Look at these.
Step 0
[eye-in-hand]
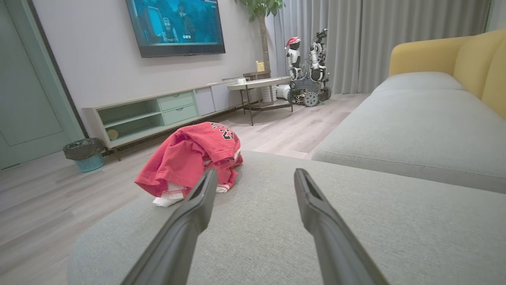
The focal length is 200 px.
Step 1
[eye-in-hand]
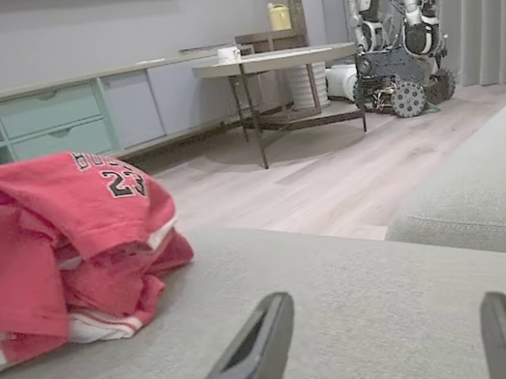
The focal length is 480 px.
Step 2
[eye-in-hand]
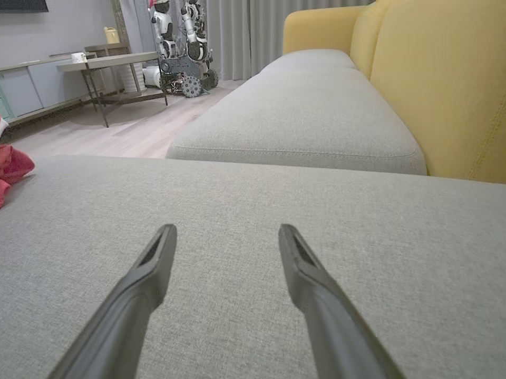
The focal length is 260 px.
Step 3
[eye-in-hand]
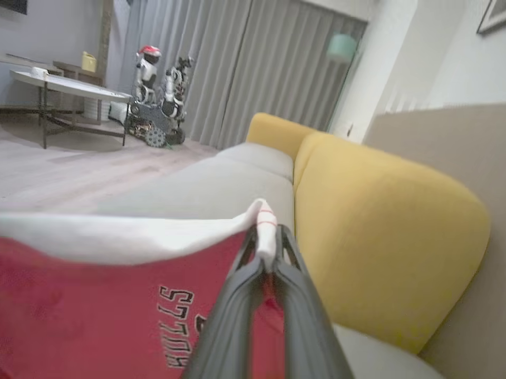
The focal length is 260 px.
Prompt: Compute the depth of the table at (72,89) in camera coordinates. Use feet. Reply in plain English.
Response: The depth is 6.1 feet.

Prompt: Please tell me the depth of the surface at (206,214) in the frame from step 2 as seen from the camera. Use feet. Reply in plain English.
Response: Maybe 0.9 feet.

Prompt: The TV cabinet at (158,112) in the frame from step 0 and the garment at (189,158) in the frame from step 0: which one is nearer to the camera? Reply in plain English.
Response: The garment, by the look of it.

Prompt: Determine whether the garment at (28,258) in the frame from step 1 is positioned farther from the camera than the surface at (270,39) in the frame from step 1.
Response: no

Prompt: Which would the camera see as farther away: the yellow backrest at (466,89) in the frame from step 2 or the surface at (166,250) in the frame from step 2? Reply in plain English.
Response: The yellow backrest at (466,89) in the frame from step 2 is the more distant one.

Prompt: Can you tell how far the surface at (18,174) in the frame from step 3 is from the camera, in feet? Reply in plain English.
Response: Approximately 4.7 feet.

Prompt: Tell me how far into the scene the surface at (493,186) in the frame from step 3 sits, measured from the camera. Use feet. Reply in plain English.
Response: It's 1.8 feet away.

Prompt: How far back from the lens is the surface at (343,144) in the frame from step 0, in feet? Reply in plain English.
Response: 2.0 feet.

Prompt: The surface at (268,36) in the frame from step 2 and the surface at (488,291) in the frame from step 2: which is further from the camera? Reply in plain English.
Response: That would be the surface at (268,36) in the frame from step 2.

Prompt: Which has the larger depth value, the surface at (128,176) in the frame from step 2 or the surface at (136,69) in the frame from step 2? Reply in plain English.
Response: That would be the surface at (136,69) in the frame from step 2.

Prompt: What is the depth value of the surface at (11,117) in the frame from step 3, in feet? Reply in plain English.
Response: I'd say 7.8 feet.

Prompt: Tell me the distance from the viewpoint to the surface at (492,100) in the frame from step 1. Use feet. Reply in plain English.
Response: Maybe 9.3 feet.

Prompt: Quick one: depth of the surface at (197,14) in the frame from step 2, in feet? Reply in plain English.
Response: About 8.5 feet.

